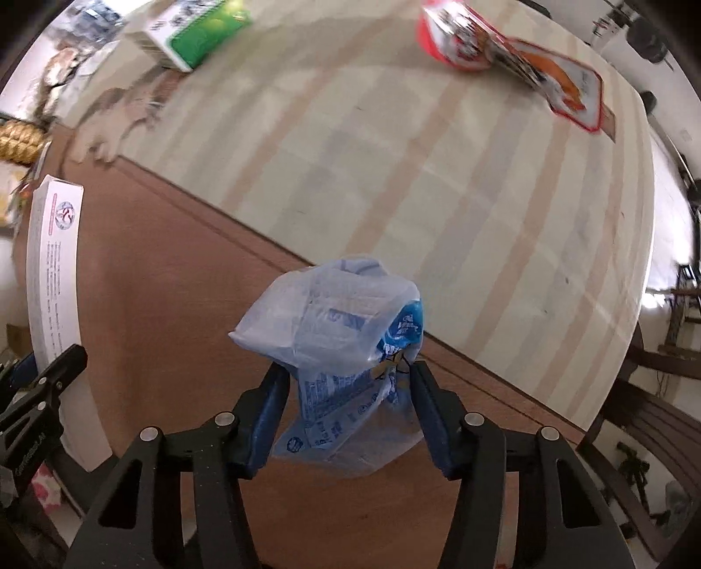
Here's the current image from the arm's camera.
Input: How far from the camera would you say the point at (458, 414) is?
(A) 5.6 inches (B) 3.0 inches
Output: B
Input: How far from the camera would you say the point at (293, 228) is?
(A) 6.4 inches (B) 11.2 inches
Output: A
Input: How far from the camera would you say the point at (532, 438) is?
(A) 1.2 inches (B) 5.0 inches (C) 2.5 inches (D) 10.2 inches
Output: C
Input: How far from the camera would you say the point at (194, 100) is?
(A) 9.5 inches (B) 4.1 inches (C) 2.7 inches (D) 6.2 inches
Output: D
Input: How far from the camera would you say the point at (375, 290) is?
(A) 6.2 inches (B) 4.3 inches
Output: B
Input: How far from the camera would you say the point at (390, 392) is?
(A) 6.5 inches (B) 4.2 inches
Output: B
